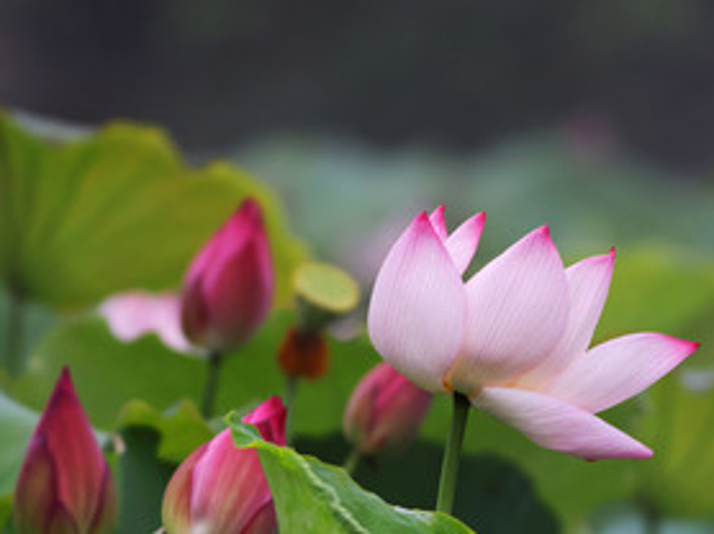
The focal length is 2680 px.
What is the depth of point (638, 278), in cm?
261.1
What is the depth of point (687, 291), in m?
2.649
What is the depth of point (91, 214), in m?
2.336
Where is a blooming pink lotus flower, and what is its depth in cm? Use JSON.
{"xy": [514, 335], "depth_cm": 147.2}
